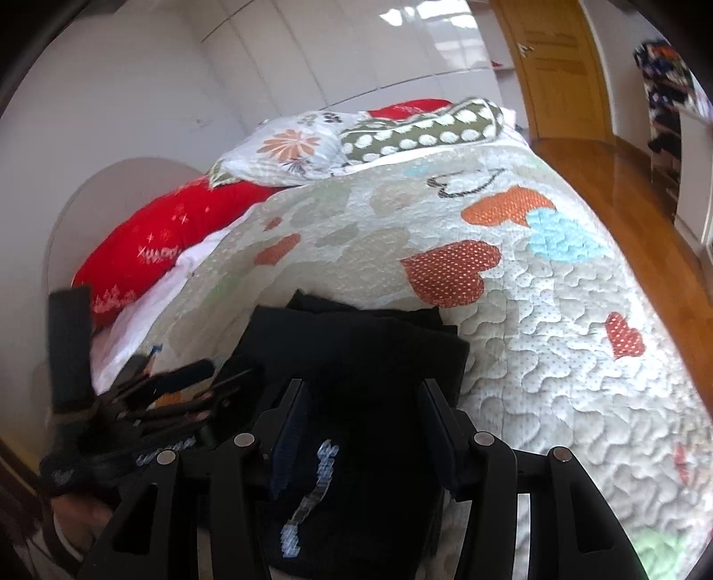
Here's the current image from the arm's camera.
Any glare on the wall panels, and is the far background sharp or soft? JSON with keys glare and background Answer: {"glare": true, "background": "soft"}
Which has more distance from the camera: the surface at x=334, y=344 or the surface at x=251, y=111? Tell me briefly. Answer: The surface at x=251, y=111 is more distant.
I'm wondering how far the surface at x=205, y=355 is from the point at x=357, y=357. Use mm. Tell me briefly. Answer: About 240 millimeters, straight-line.
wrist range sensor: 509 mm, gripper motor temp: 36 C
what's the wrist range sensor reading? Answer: 509 mm
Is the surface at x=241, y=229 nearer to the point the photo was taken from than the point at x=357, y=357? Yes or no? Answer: No.
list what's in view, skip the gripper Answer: A bed with a heart-patterned quilt, several pillows, a dark folded cloth item, a wooden door, a wood floor and a shelf with dark items on the right.
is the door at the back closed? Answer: Yes, the wooden door at the back looks closed.
